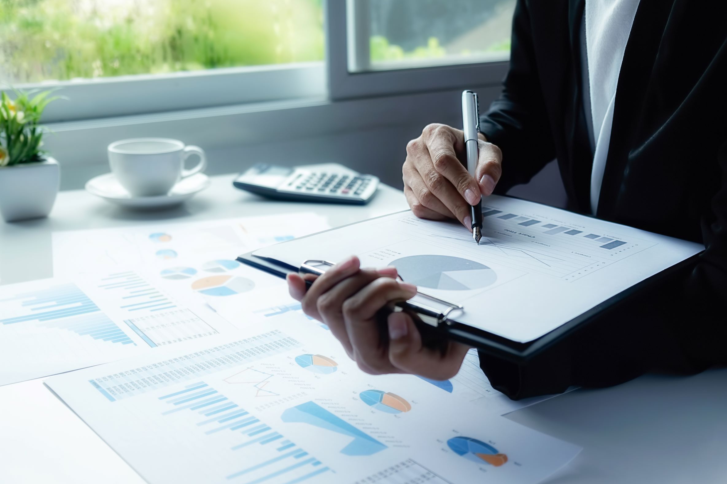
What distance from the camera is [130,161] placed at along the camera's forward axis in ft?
3.33

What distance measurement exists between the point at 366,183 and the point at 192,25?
1.89ft

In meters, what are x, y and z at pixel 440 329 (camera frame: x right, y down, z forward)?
(0.05, 0.06, 0.46)

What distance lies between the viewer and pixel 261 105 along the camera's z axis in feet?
4.81

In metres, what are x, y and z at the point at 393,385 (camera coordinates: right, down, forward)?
(0.03, 0.12, 0.57)

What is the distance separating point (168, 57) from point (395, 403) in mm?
1101

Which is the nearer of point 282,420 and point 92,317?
point 282,420

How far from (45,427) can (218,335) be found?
0.18 meters

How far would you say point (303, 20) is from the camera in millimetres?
1525

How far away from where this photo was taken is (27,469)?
46cm

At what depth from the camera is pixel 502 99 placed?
3.45 feet

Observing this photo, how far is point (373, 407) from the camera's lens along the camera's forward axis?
1.74ft

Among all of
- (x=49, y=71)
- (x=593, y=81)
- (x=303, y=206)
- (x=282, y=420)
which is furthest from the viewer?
(x=49, y=71)

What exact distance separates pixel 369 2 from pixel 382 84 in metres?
0.18

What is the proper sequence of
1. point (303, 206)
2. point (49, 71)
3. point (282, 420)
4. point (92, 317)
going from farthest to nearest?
point (49, 71) > point (303, 206) > point (92, 317) > point (282, 420)

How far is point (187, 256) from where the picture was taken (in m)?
0.87

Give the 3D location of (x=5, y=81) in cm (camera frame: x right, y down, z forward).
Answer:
(-68, -31, 127)

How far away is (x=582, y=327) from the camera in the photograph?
458 mm

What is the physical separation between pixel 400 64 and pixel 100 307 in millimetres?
1070

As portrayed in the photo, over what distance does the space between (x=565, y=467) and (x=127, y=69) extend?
122cm

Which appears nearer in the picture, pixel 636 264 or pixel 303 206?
pixel 636 264

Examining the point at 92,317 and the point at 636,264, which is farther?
the point at 92,317

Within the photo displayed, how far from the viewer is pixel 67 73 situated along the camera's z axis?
1.32 m
